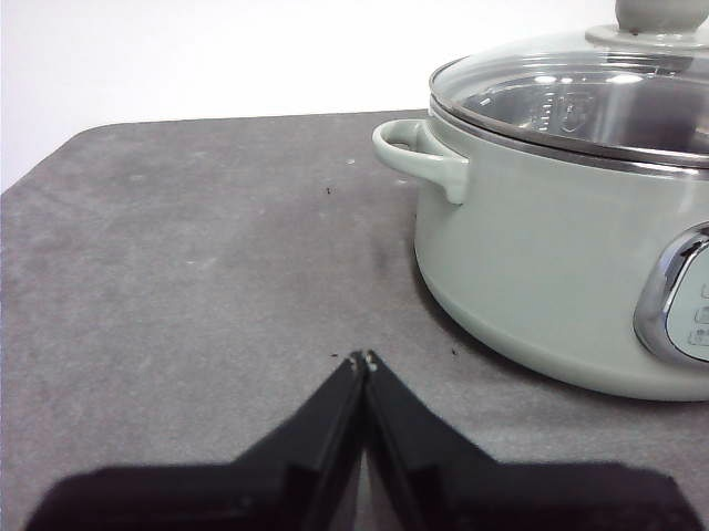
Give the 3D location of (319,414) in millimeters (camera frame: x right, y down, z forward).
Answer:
(-8, 28, 95)

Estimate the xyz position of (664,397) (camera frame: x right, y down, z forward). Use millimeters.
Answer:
(151, 66, 254)

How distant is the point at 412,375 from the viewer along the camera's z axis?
0.964 ft

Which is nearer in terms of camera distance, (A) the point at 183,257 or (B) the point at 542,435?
(B) the point at 542,435

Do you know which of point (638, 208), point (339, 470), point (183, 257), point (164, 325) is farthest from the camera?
point (183, 257)

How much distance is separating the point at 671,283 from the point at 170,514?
0.223m

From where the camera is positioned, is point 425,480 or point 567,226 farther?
point 567,226

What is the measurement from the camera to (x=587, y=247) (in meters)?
0.223

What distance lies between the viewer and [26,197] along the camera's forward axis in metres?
0.522

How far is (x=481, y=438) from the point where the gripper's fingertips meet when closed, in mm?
151

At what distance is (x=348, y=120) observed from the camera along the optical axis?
71.2 centimetres

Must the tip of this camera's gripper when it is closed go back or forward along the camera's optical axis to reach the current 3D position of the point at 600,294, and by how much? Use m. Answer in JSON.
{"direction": "forward", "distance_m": 0.098}

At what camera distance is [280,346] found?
0.319 m

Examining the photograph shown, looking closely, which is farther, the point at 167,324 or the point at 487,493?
the point at 167,324

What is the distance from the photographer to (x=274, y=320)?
34.0cm

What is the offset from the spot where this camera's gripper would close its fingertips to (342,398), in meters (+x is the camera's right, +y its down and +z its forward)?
(-0.004, 0.000, -0.031)

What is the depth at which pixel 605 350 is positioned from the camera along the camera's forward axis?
24.5 cm

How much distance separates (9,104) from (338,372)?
31.82 inches

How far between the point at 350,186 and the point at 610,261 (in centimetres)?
33.4

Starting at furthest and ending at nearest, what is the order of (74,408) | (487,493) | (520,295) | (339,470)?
(74,408) → (520,295) → (339,470) → (487,493)

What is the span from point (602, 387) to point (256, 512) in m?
0.250

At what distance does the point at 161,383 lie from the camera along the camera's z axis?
0.969 feet

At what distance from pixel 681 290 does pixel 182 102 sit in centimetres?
69.3

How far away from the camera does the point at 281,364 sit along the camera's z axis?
12.01 inches

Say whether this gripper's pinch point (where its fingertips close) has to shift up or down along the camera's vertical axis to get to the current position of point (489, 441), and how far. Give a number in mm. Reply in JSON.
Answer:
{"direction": "down", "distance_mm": 62}

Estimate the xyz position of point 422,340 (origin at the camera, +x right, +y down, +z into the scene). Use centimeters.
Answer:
(3.8, 4.7, 32.0)

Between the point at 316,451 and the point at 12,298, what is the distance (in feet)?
1.250
